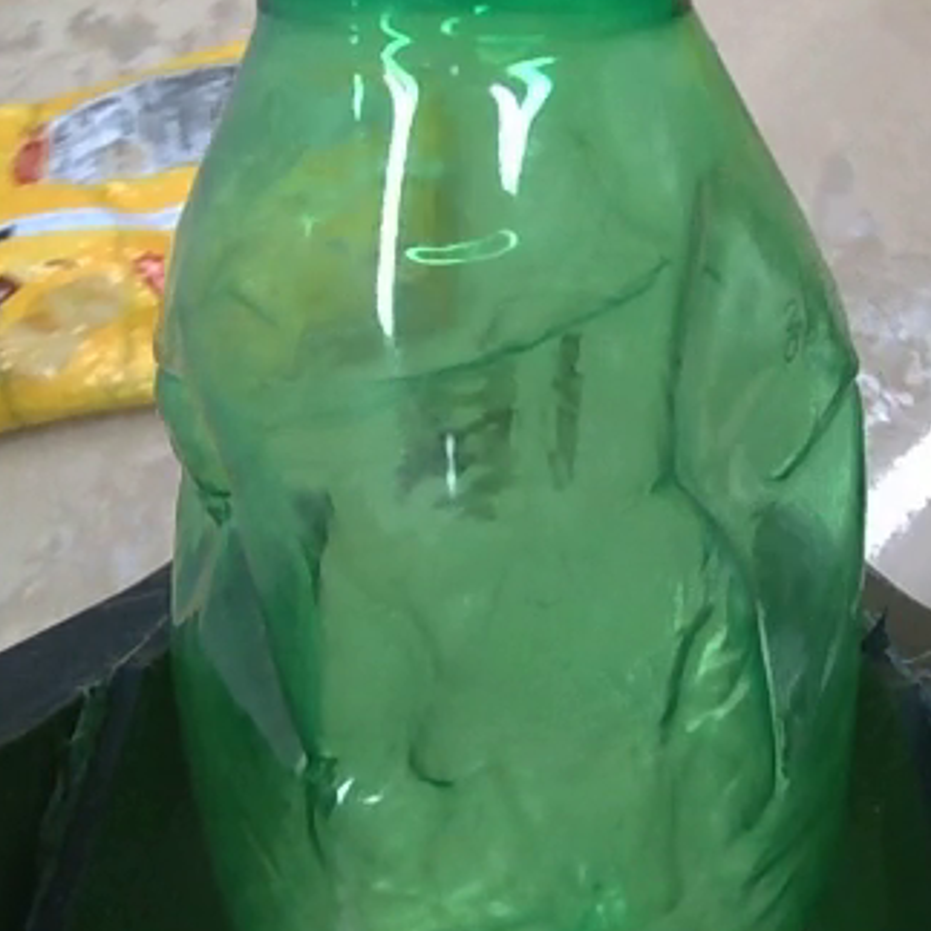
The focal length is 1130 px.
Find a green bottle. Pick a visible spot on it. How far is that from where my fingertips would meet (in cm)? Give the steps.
Where the fingertips would meet: pixel (535, 523), depth ≈ 14.8 cm
Green bottle: pixel (511, 407), depth ≈ 7.3 cm
Ahead = object depth - fingertip depth = 7.3 - 14.8 = -7.5 cm
Right of the fingertips ≈ 0.3 cm
Down from the fingertips ≈ -2.0 cm
Total distance = sqrt(ahead^2 + right^2 + down^2) = sqrt((-7.5)^2 + 0.3^2 + (-2.0)^2) = 7.8 cm
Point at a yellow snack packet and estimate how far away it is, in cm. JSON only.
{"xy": [24, 229], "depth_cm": 43.0}
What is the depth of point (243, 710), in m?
0.079
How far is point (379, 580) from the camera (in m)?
0.072
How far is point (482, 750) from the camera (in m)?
0.071
